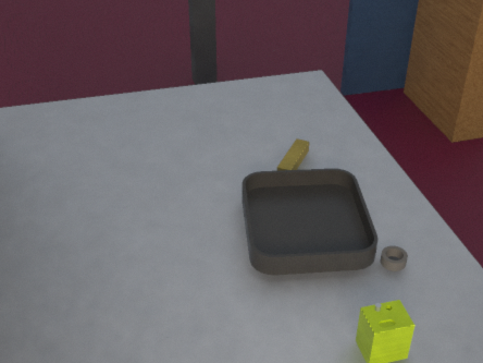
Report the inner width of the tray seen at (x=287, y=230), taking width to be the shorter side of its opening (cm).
22
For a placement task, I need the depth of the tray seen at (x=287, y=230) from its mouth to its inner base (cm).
4
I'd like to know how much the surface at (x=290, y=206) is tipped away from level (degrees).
0
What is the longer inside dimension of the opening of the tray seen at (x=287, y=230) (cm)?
24
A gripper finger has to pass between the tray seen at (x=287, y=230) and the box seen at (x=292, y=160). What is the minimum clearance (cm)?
2
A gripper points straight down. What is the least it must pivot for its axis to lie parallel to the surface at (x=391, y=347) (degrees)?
0
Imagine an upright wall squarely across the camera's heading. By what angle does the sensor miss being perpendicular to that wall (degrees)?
54
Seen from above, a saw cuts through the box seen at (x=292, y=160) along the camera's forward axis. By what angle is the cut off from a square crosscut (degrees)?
67
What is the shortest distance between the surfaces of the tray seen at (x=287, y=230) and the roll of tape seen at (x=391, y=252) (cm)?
1
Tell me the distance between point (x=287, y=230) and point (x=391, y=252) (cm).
20
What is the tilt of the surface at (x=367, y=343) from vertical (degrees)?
1
